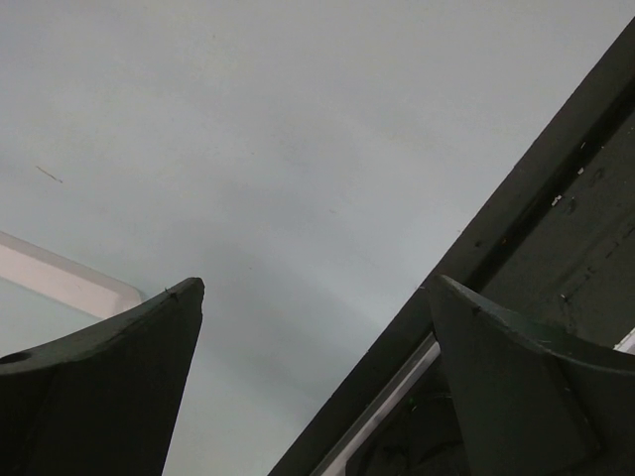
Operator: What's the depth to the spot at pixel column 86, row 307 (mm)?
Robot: Its depth is about 333 mm.
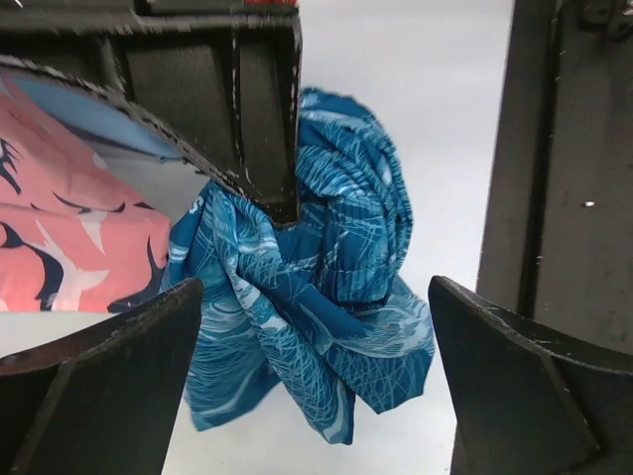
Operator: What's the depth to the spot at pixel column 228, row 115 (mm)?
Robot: Its depth is about 146 mm.
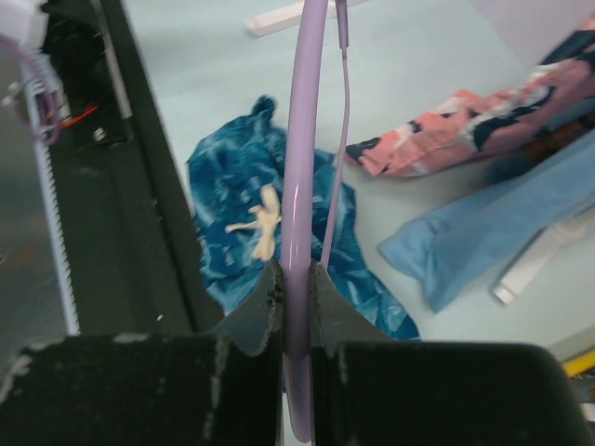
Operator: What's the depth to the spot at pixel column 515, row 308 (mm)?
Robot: Its depth is about 502 mm.
